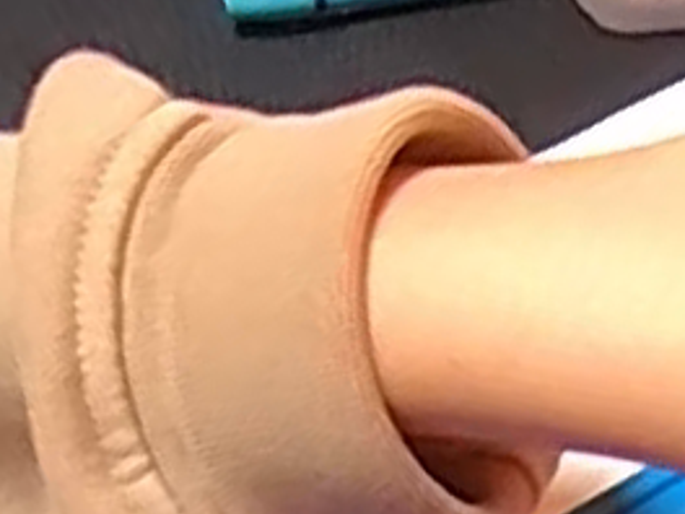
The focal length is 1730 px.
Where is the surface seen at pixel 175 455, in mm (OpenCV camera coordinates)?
(-22, 26, 233)

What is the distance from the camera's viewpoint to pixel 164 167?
239 mm

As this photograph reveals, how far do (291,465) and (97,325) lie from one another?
31 millimetres

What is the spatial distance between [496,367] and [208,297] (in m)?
0.040

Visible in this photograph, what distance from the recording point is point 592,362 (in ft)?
0.664

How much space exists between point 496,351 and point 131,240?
0.177ft

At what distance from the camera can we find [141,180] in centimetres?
23.7

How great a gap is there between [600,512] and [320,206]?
0.399 ft

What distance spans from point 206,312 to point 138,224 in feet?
0.058

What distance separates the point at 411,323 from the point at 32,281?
0.054 metres

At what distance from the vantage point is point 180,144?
242 millimetres

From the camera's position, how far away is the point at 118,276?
23.1 cm

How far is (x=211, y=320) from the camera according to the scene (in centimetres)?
22.3

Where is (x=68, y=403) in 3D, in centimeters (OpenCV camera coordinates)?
(-3.5, 1.9, 23.1)

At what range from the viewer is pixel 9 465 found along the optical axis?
26.4cm

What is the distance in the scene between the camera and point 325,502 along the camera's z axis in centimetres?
22.8

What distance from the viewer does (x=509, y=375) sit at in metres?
0.209

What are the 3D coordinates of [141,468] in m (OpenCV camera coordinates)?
(-0.026, 0.028, 0.232)
